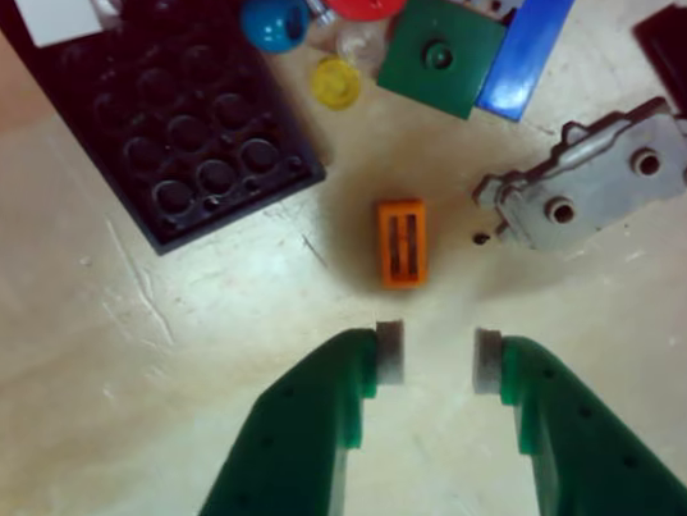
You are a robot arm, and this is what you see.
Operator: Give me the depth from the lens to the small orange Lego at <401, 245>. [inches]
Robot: ~4.4 inches
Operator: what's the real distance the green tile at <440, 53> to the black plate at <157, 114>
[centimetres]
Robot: ~6.7 centimetres
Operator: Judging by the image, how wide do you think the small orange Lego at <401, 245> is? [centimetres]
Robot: ~1.2 centimetres
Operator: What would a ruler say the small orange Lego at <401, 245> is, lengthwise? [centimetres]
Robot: ~2.3 centimetres
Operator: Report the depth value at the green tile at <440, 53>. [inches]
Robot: ~3.9 inches
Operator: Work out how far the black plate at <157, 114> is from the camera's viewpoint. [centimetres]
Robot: ~10.4 centimetres
